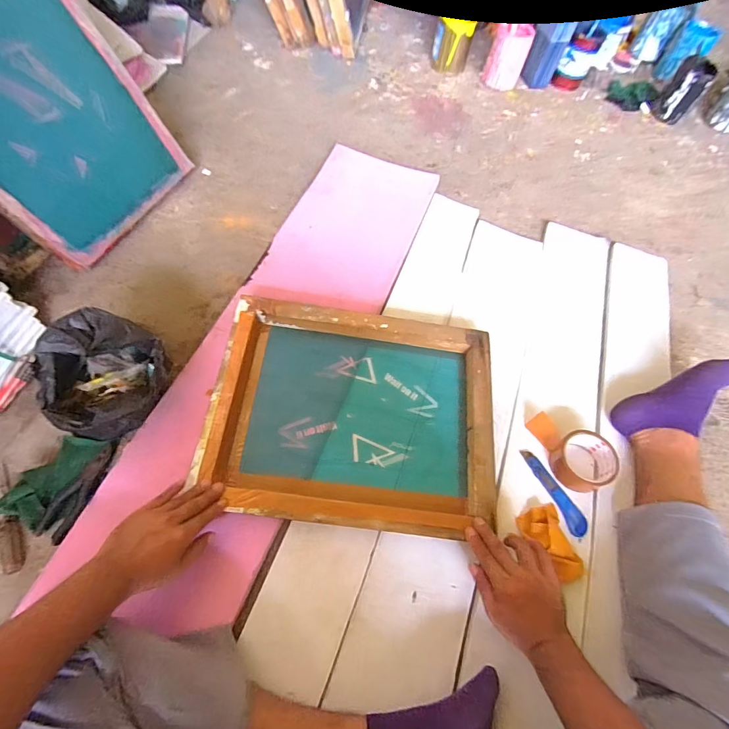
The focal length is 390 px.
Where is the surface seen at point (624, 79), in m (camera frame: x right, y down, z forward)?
(0.751, -0.823, 1.120)

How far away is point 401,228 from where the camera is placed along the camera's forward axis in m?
0.857

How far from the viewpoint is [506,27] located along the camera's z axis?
99.1cm

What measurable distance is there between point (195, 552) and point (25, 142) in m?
0.700

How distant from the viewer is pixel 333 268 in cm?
80.9

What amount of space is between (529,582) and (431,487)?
176mm

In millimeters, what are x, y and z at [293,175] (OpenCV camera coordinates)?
(-168, -445, 914)

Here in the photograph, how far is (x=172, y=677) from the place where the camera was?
0.438 m

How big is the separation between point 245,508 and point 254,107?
98.1 cm

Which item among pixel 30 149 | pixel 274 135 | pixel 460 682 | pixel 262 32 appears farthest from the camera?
pixel 262 32

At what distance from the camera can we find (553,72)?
1056mm

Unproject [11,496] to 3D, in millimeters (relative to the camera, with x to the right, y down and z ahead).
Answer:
(-509, 190, 560)

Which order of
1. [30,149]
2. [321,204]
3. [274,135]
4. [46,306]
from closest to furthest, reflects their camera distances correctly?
[30,149], [46,306], [321,204], [274,135]

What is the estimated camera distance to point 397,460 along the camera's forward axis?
0.636m

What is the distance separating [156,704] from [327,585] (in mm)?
223

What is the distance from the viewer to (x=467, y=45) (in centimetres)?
104.5

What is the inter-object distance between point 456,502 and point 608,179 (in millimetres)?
905

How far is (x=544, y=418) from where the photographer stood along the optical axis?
642 millimetres

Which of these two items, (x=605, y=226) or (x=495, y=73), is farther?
(x=495, y=73)

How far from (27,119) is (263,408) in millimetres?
597

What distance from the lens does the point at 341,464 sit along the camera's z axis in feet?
2.087

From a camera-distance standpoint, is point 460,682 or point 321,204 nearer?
point 460,682

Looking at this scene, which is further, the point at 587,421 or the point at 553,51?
the point at 553,51
